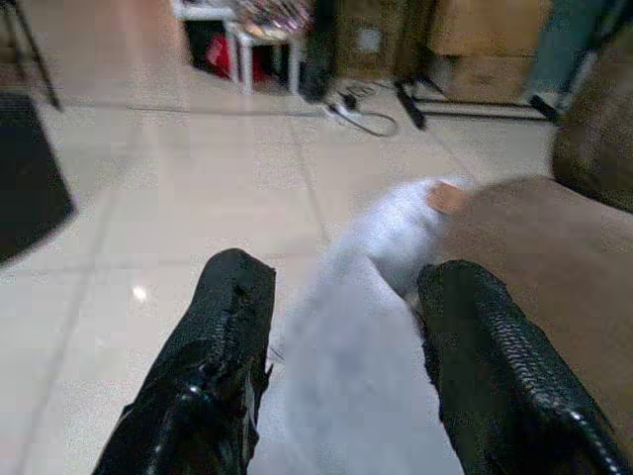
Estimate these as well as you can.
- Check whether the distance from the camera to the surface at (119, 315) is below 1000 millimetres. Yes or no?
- yes
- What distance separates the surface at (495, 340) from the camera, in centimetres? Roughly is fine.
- 7 centimetres
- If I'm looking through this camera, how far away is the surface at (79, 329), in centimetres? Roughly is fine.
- 82 centimetres
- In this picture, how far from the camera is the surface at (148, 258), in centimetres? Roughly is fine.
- 95 centimetres
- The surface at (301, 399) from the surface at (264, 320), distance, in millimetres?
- 358 millimetres
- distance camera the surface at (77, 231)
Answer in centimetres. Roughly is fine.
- 101 centimetres
